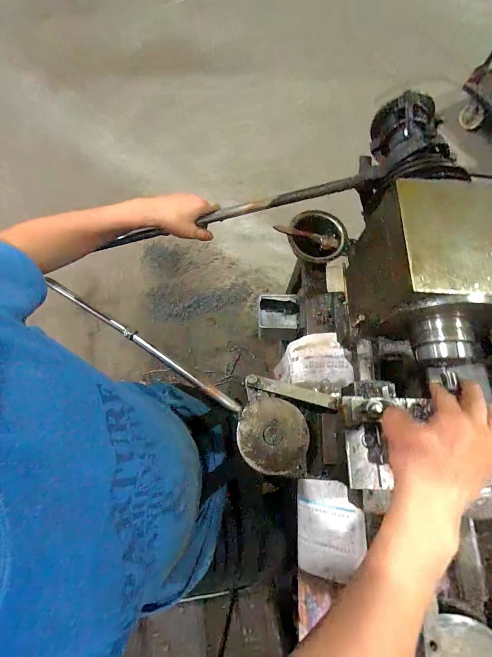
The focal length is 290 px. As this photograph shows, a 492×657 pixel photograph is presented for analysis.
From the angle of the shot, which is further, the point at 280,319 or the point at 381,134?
the point at 280,319

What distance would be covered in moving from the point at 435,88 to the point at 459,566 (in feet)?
8.699

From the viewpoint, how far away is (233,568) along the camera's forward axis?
1.730 ft

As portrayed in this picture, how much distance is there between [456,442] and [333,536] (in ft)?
1.199

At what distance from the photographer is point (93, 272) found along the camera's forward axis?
1.387 meters

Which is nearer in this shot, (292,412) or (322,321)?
(292,412)

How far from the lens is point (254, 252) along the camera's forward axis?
1491 mm

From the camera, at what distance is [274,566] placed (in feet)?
1.735

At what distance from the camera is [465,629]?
0.361m

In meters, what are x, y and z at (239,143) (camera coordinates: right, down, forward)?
(-0.022, -0.671, 1.058)

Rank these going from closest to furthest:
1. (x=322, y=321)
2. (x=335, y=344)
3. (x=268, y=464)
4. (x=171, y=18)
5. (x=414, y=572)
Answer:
(x=414, y=572) < (x=171, y=18) < (x=268, y=464) < (x=335, y=344) < (x=322, y=321)

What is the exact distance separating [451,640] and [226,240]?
1.483 m

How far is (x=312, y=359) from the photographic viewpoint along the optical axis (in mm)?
617

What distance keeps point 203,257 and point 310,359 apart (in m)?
1.098

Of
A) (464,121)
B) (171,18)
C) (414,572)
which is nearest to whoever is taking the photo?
(414,572)

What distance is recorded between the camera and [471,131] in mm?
1952

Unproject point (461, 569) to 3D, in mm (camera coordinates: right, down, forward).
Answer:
(298, 332, 403)

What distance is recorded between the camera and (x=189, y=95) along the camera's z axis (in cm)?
49.7

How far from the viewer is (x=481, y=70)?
1.780 meters

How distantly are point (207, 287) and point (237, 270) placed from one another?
6.98 inches

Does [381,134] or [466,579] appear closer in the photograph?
[466,579]

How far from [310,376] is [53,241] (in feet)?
1.682

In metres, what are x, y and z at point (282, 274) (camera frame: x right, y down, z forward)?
(0.205, -0.301, 1.618)
